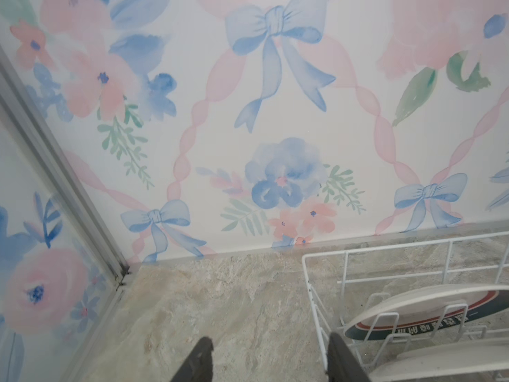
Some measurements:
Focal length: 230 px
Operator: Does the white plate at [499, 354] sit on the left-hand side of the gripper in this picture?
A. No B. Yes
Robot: A
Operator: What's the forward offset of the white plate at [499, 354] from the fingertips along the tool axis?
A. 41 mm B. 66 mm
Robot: A
